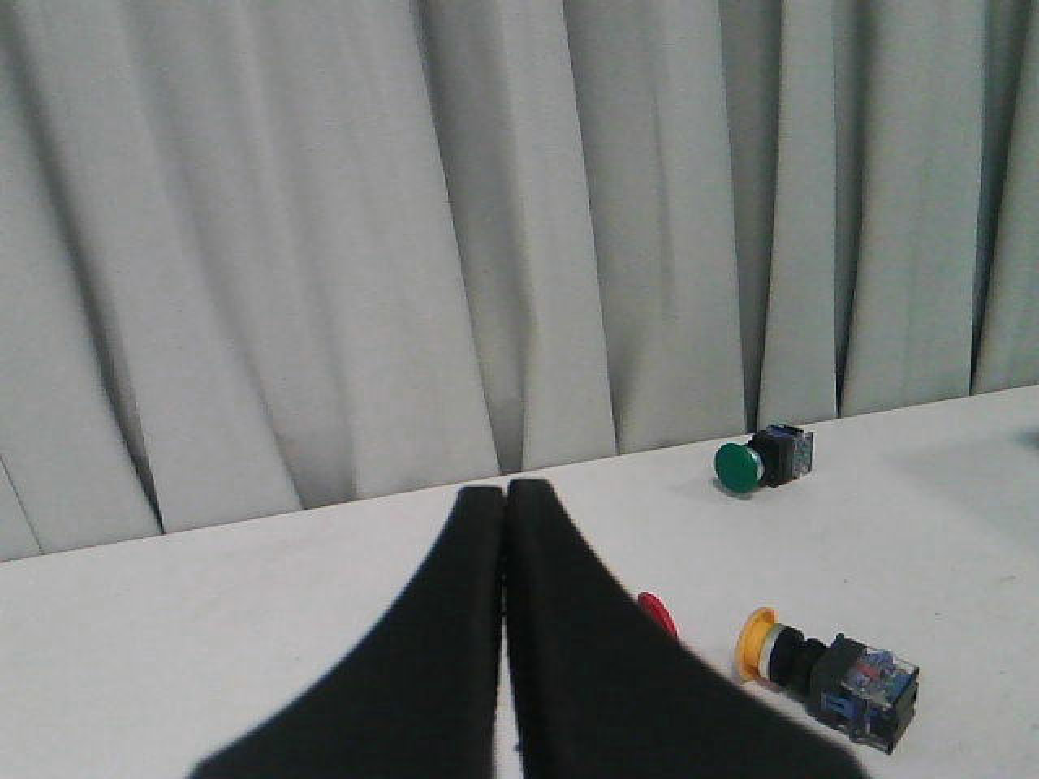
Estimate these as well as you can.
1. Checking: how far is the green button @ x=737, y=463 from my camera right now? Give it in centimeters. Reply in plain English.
From the viewpoint of this photo, the green button @ x=737, y=463 is 58.3 cm away.
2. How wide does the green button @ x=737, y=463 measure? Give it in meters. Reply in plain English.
The real width of the green button @ x=737, y=463 is roughly 0.035 m.
